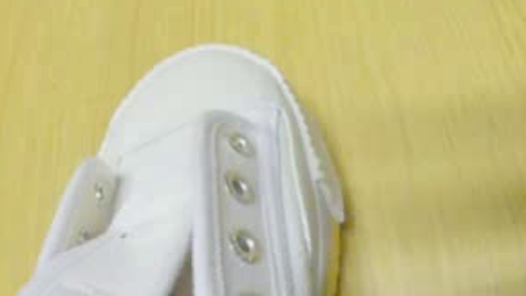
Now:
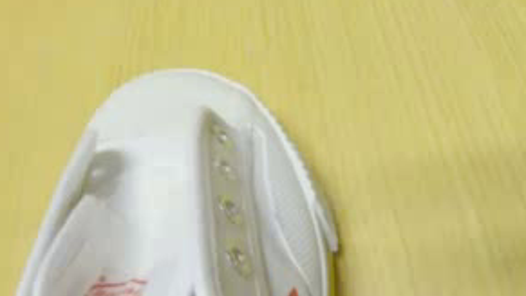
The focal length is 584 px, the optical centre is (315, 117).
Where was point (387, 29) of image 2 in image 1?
out of view
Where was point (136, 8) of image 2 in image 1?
out of view
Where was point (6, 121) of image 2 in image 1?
[347, 15]
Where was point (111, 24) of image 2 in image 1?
out of view
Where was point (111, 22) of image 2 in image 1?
out of view
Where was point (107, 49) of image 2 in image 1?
out of view
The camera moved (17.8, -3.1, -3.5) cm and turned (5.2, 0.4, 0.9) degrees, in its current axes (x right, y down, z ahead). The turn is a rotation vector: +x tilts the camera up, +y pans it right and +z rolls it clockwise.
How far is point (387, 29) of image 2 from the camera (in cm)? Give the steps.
Match in image 1: out of view, so can't triangulate
Depth by eye ≈ 24.5 cm
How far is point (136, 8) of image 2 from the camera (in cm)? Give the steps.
Match in image 1: out of view, so can't triangulate
Depth by eye ≈ 31.6 cm
